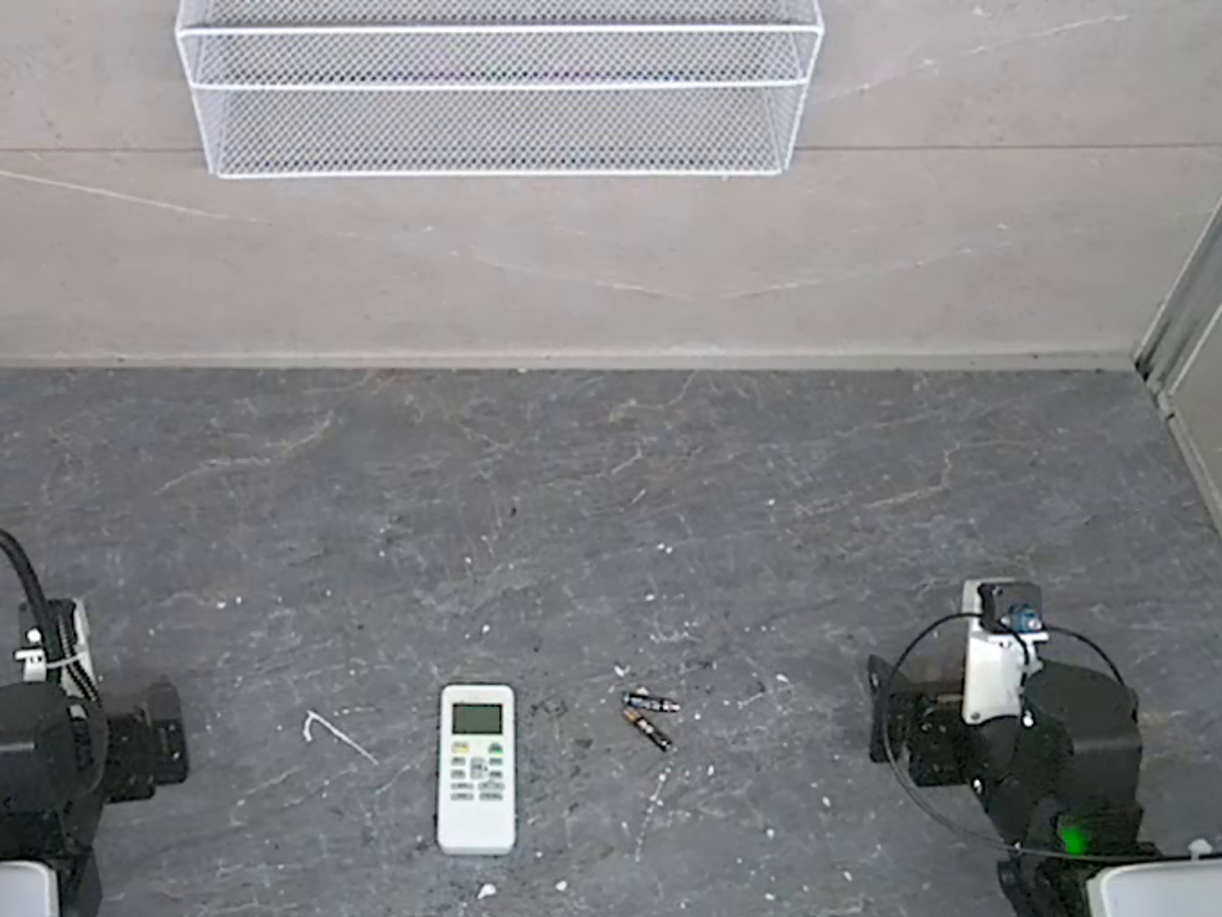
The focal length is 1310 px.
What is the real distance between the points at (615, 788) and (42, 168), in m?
0.683
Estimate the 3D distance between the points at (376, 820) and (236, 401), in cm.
43.7
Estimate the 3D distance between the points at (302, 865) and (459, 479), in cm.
37.1
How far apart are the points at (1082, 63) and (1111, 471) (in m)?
0.355
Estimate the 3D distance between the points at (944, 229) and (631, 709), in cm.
51.3
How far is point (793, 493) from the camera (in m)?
1.139
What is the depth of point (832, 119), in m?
1.049
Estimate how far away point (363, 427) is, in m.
1.193
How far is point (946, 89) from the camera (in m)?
1.047
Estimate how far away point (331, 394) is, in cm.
121.8
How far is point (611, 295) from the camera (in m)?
1.205
